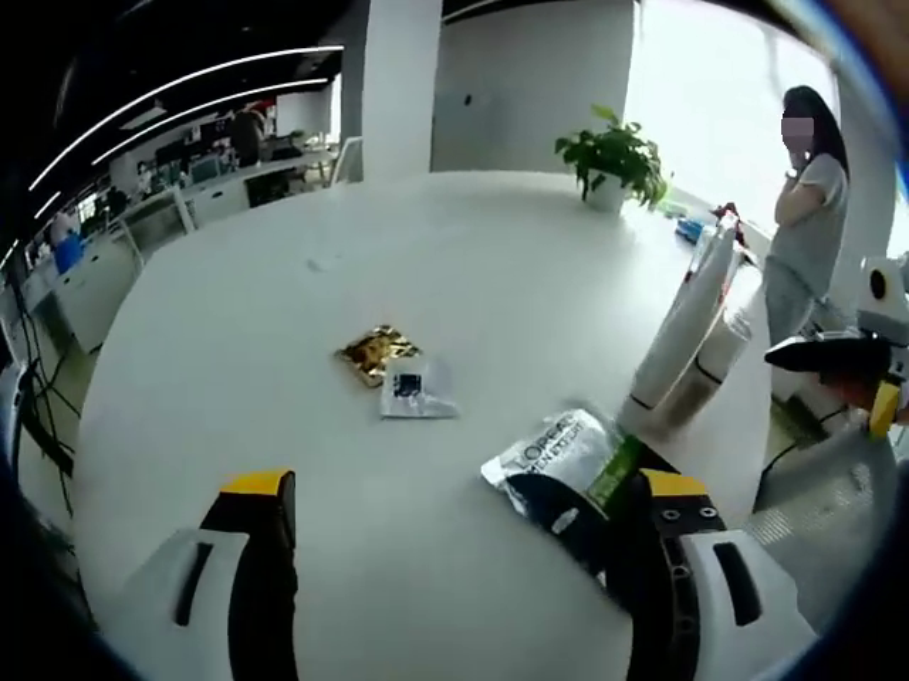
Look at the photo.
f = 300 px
How far is the small foil packet seen at (418, 382) from where the picture was taken?
A: 775 millimeters
B: 441 millimeters
C: 251 millimeters
C

How wide should I open the fingers to get around the small foil packet seen at (418, 382)?
A: 56 millimeters
B: 178 millimeters
C: 100 millimeters
A

Work out how far the gold foil packet seen at (384, 344) is from the camera's viewpoint.
A: 66 millimeters
B: 283 millimeters
C: 137 millimeters
B

